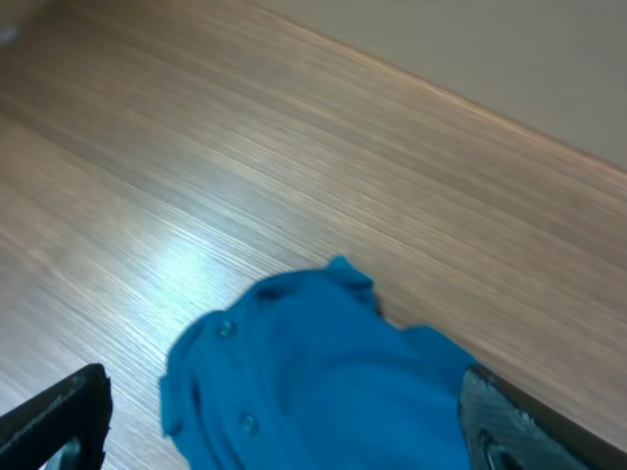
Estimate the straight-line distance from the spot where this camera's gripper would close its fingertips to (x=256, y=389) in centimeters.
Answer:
17.3

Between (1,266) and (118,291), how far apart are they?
0.386 feet

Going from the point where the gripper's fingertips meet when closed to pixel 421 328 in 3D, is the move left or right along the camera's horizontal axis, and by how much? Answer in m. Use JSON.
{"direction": "right", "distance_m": 0.089}

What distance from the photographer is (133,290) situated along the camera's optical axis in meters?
0.363

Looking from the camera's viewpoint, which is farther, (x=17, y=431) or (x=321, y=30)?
(x=321, y=30)

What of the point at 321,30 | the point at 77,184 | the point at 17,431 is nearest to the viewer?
the point at 17,431

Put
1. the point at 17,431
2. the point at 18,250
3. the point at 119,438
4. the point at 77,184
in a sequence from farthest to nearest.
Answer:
the point at 77,184, the point at 18,250, the point at 119,438, the point at 17,431

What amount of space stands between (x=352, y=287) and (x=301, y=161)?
0.152 m

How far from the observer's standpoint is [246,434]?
0.251 m

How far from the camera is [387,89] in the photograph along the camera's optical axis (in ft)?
1.494

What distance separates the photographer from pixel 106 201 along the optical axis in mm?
399

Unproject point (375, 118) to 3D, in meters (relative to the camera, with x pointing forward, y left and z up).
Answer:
(0.439, -0.063, 0.120)

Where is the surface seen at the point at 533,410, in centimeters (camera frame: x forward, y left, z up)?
(7.3, -3.7, -3.0)

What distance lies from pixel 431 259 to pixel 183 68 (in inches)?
13.31

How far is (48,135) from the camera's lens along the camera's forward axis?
0.431 meters

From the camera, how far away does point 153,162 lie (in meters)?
0.417

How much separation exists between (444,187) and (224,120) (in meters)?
0.232

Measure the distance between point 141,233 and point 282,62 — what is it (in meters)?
0.245

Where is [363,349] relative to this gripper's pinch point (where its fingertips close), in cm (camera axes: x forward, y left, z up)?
(17.6, -3.8, -3.8)

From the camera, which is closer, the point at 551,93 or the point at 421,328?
the point at 421,328

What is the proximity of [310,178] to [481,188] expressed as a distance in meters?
0.161

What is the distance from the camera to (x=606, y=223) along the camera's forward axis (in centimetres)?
39.2

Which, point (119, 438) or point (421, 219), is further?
point (421, 219)

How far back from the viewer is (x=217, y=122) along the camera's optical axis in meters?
0.438

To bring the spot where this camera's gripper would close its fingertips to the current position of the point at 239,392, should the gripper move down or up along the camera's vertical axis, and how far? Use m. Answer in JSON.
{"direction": "down", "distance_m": 0.063}

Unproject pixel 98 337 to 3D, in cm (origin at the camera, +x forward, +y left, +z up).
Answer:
(34.6, 18.2, -8.7)

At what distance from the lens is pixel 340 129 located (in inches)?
17.09
